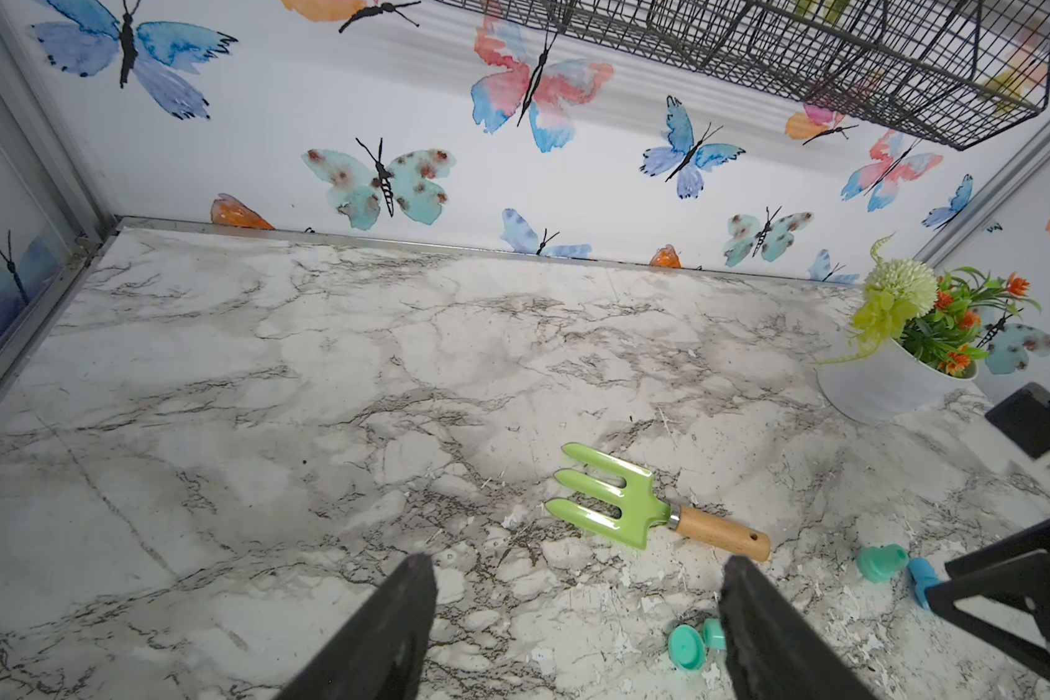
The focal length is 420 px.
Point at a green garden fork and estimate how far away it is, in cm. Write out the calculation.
Location: (643, 511)
Opposite edges: (554, 475), (768, 558)
Span in the image = sqrt((768 - 554)^2 + (558 - 475)^2) = 230 px
Real span: about 19.0 cm
Depth = focal length * real span / span in the image = 420 * 19.0 / 230 = 34.7 cm
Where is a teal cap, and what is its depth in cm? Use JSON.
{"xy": [684, 646], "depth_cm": 30.8}
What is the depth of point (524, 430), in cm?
38.8
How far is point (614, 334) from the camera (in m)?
0.500
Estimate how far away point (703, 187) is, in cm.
57.1
